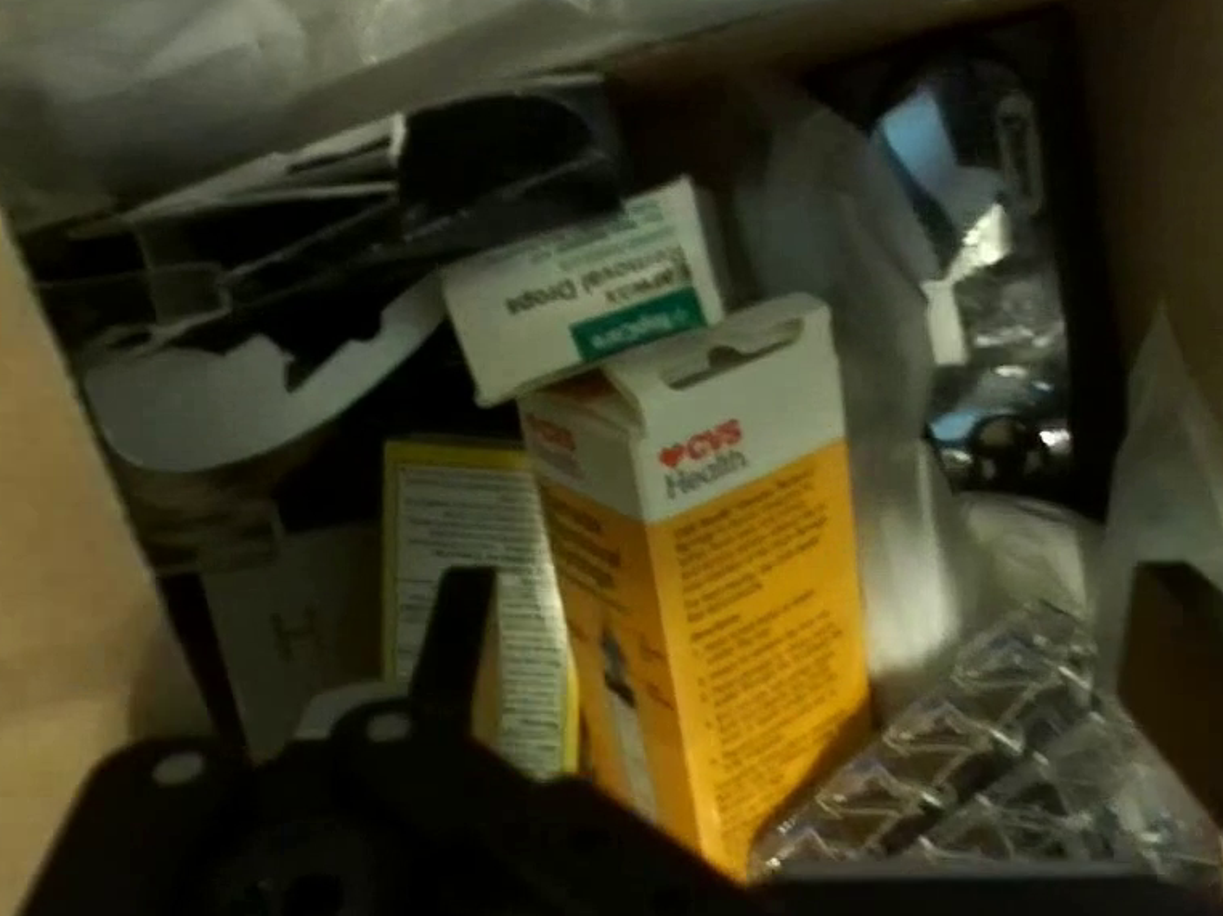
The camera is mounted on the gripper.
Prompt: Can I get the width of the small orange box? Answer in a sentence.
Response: To fit around the small orange box, the fingers should spread 59 mm.

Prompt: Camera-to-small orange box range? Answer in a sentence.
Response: In camera coordinates, the small orange box has a depth of 220 mm.

